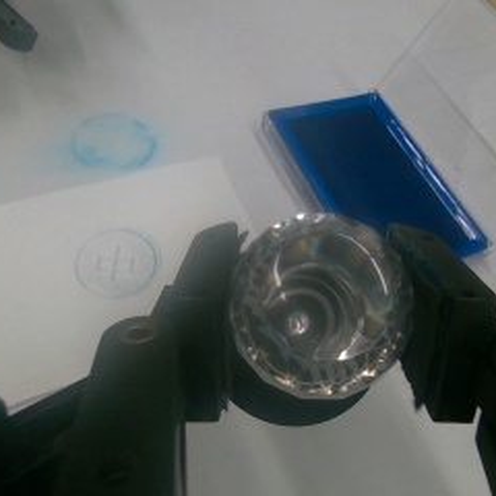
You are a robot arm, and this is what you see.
If a scanner bar swept this photo starting at its right side, which would it pass over later, the faceted crystal knob or the round stamp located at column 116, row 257?
The round stamp.

Which side of the faceted crystal knob is the midpoint between the faceted crystal knob and the round stamp, right or left?
Left.

If the faceted crystal knob and the round stamp were lined up directly in front of the lens without changing how far each is from it, which would stay fully visible, the round stamp or the faceted crystal knob?
The faceted crystal knob.

In a camera frame with z pointing forward, is the z-offset from the faceted crystal knob to the round stamp negative or positive?
Positive.

If the two vertical halves of the frame changed places, would the part of the white paper located at column 63, row 261 be found to the left of the centre line?
No.

